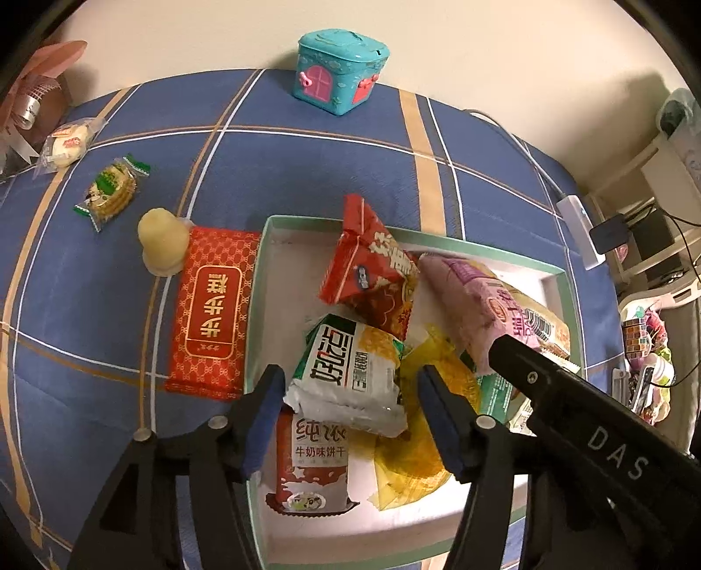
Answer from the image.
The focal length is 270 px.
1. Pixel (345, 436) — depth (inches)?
5.3 in
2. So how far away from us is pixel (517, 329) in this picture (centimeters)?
13.8 cm
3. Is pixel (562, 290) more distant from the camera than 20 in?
Nope
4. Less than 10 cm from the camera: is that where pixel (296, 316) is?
Nope
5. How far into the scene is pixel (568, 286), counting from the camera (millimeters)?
212 mm
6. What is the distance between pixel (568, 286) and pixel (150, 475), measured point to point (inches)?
13.1 in
